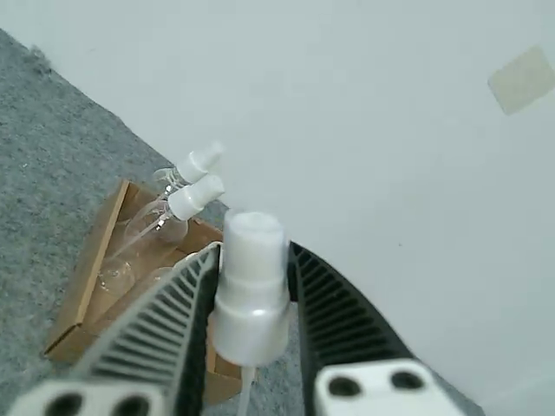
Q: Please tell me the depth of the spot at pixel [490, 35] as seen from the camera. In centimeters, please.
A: Depth: 42.0 centimeters.
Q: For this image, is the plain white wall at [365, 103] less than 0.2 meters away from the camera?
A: No.
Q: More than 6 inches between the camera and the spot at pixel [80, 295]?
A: Yes.
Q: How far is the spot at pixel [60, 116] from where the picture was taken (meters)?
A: The camera is 0.391 meters from the spot at pixel [60, 116].
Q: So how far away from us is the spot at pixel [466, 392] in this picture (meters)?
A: Approximately 0.705 meters.
